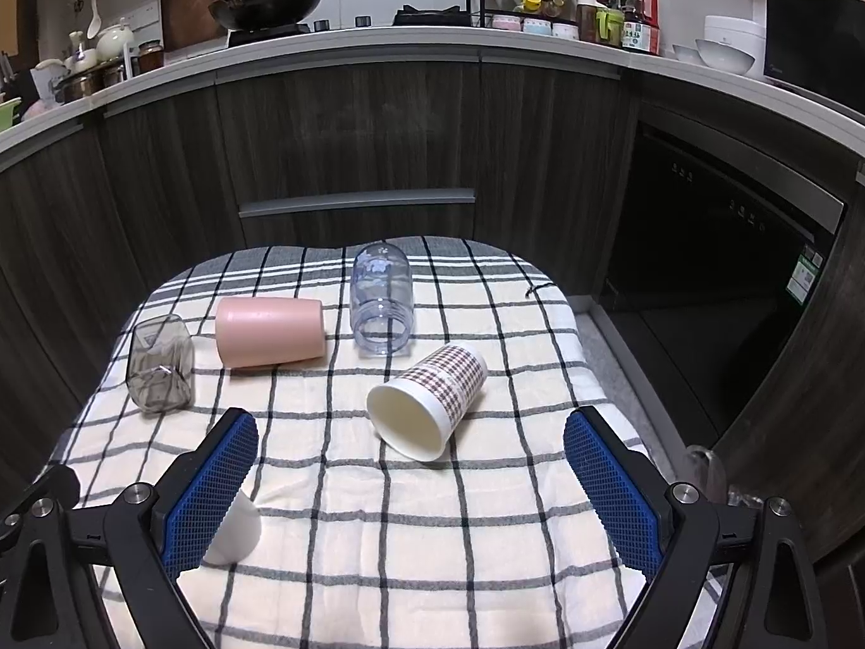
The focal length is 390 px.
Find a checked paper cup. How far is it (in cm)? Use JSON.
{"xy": [428, 399], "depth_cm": 26.8}
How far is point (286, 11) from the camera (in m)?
0.78
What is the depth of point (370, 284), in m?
0.39
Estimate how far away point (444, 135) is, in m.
0.81
